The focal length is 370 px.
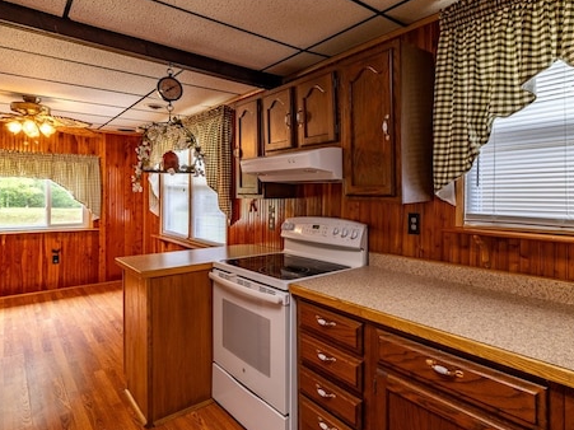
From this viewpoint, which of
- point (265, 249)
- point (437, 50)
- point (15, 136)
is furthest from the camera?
point (15, 136)

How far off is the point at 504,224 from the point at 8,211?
5.69 metres

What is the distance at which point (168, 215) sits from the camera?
5.20 m

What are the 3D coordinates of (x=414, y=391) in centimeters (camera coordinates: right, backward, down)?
(46, -133, 63)

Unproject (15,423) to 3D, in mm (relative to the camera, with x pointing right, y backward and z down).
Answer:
(-1598, -2340, 1230)

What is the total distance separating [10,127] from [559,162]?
437 centimetres

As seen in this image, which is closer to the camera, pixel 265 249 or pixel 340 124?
pixel 340 124

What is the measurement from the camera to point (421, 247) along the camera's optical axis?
6.47 ft

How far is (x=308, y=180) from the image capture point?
228cm

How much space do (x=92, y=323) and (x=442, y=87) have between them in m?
3.97

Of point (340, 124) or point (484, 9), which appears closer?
point (484, 9)

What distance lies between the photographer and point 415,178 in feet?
5.86

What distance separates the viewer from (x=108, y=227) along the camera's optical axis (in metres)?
5.57

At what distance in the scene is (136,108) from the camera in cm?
392

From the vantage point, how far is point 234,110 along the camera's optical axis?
3.21 metres

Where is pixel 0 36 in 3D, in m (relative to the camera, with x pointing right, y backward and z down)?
(-1.61, -2.14, -1.01)

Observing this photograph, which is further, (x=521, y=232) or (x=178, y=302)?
(x=178, y=302)

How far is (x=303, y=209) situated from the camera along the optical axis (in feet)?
9.14

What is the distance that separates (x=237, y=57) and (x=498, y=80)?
1689 millimetres

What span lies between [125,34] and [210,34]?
1.60 feet

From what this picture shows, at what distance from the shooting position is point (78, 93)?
131 inches

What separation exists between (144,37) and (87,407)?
233 centimetres

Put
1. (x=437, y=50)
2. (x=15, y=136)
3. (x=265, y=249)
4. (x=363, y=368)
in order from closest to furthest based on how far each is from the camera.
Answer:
(x=363, y=368)
(x=437, y=50)
(x=265, y=249)
(x=15, y=136)
